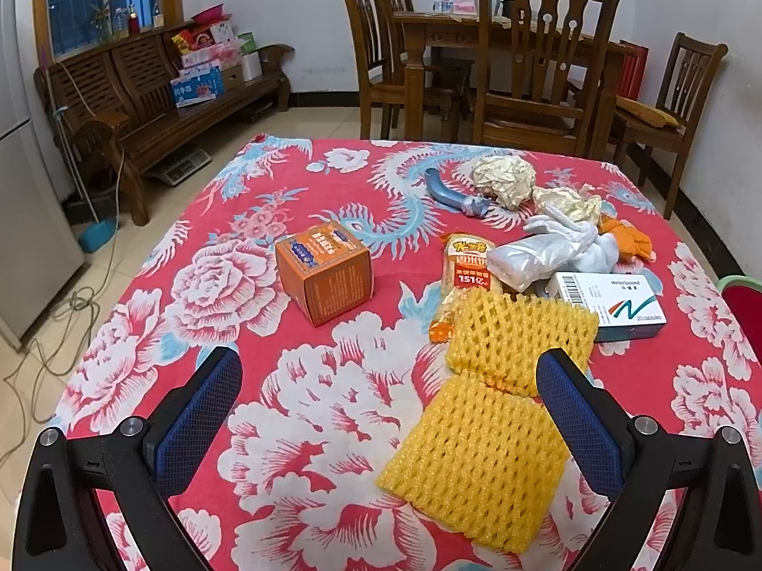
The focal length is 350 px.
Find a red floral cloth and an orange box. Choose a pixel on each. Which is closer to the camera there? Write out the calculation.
Red floral cloth: pixel (285, 507), depth ≈ 13.2 cm
Orange box: pixel (322, 263), depth ≈ 20.8 cm
Compare the depths: 13.2 < 20.8
Closer: red floral cloth
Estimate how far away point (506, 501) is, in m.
0.123
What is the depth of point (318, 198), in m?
0.358
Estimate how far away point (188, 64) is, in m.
1.801
